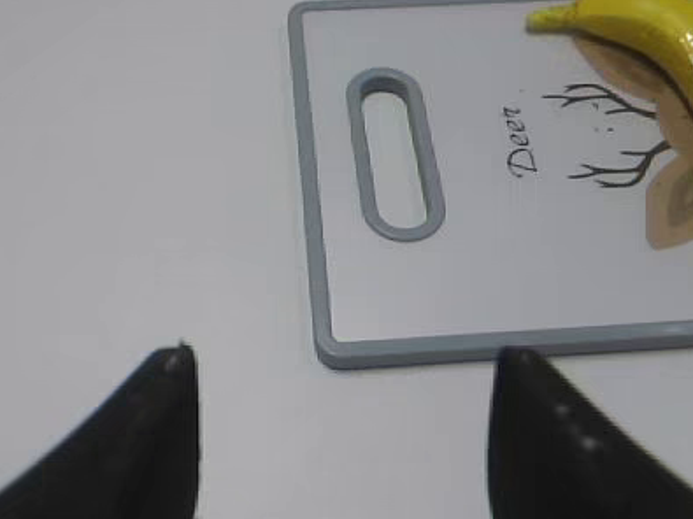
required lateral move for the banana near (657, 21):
Right
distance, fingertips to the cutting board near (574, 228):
31.0 cm
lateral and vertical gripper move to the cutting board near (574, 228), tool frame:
Right 11.3 cm, down 9.0 cm
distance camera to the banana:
45.7 cm
